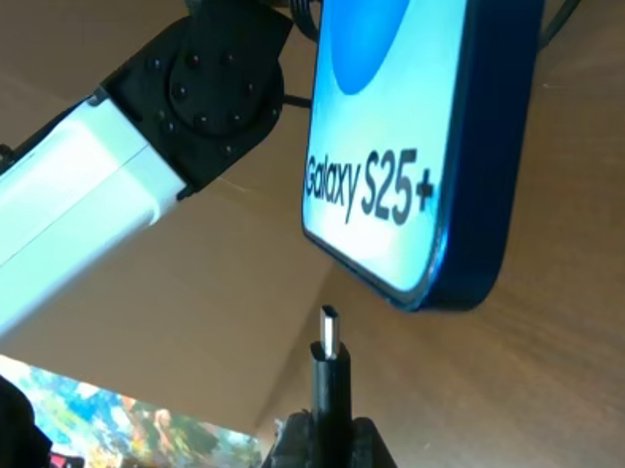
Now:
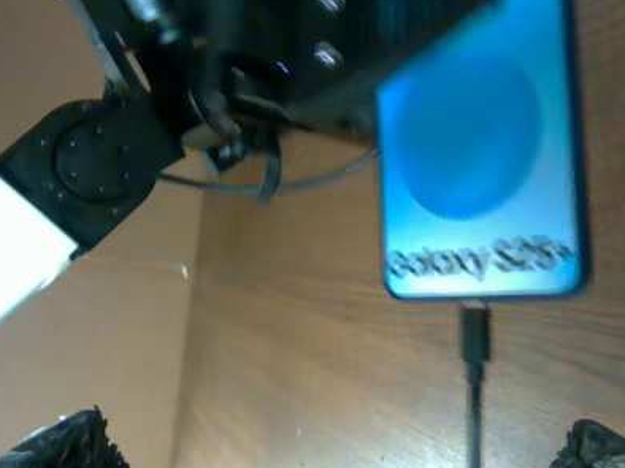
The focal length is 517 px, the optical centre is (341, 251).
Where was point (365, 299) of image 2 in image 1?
[561, 344]
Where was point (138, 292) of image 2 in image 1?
[289, 244]
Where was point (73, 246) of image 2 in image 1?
moved
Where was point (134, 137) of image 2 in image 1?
moved
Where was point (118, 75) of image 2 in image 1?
moved
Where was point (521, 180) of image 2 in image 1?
out of view
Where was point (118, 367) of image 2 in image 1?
[248, 306]
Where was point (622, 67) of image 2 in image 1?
out of view
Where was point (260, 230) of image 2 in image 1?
hidden
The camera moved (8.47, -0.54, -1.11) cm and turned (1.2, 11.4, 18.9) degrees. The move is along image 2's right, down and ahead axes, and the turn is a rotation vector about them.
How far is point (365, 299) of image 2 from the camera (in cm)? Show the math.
Same point in image 1: (561, 344)
Lens distortion: small
Corrected for the turn = (561, 344) rotated by (-1.2, -11.4, -18.9) degrees = (468, 293)
Shift in x = 468 - 365 = 103 px
Pixels from centre = 468 - 341 = 127 px
Depth = (focal length · move right - pixels from centre · move ahead) / shift = (517 · 8.47 - 127 · (-1.11)) / 103 = (4378.99 - (-140.97)) / 103 = 4519.96 / 103 = 43.9 cm
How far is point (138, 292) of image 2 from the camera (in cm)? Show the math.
Same point in image 1: (289, 244)
Lens distortion: small
Corrected for the turn = (289, 244) rotated by (-1.2, -11.4, -18.9) degrees = (186, 290)
Shift in x = 186 - 138 = 48 px
Pixels from centre = 186 - 341 = -155 px
Depth = (focal length · move right - pixels from centre · move ahead) / shift = (517 · 8.47 - (-155) · (-1.11)) / 48 = (4378.99 - 172.05) / 48 = 4206.94 / 48 = 87.6 cm
